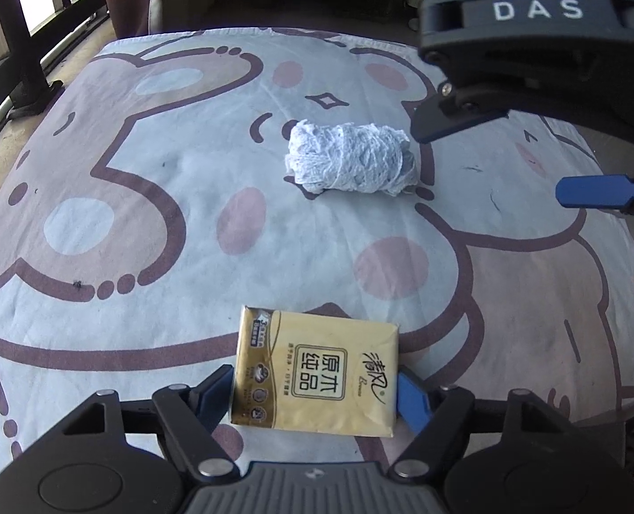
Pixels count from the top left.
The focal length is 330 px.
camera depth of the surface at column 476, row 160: 0.265 m
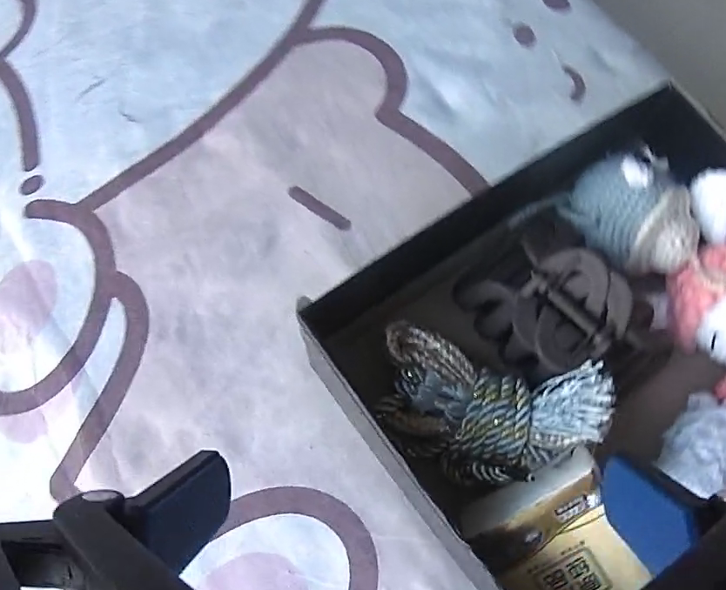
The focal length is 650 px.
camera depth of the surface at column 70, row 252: 0.304 m
